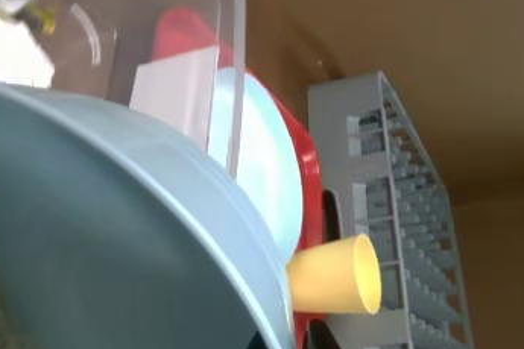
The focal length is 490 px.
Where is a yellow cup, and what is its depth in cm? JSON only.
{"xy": [333, 270], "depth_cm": 44.4}
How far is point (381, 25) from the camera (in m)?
0.689
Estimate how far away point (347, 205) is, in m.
0.583
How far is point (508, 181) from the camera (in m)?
1.122
